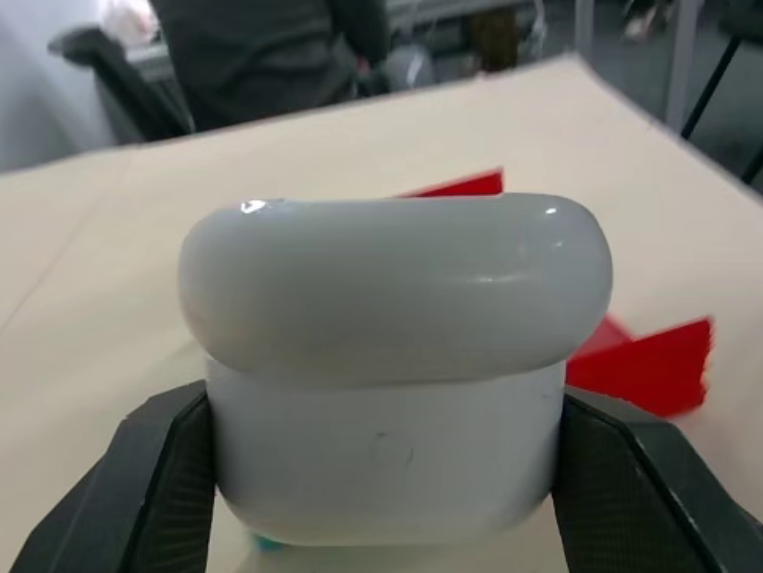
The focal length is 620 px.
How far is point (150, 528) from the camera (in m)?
0.07
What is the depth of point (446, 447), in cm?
8.2
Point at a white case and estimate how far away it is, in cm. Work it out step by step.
Position in the image: (391, 384)
Edge pixels: (206, 375), (565, 366)
Apparent size = √((565 - 206)² + (375 - 366)²) = 359 px
Real size ≈ 5.0 cm
Depth = focal length × real size / apparent size = 620 × 5.0 / 359 = 8.6 cm
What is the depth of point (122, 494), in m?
0.07
